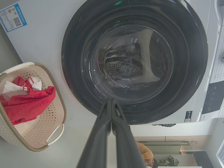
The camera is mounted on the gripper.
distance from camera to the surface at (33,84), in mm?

~321 mm.

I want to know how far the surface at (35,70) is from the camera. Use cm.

~32.1 cm.

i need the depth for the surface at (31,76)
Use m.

~0.328 m.

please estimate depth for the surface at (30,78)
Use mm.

~325 mm.

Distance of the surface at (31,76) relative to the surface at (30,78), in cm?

~0.7 cm.

